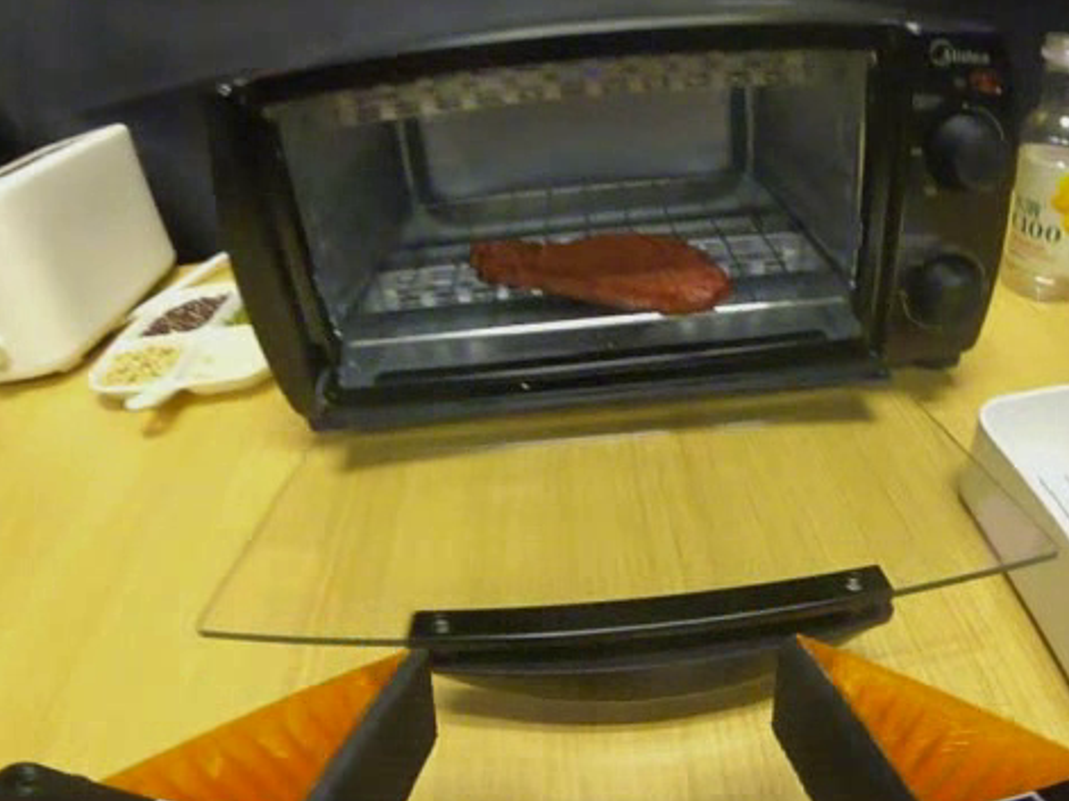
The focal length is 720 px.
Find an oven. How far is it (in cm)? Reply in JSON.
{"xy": [781, 144], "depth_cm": 40.7}
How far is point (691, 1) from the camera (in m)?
0.577
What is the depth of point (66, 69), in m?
0.502
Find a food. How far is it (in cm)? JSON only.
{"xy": [620, 268], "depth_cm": 33.1}
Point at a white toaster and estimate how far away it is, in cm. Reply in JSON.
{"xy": [44, 246], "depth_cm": 37.8}
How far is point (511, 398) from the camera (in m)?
0.326
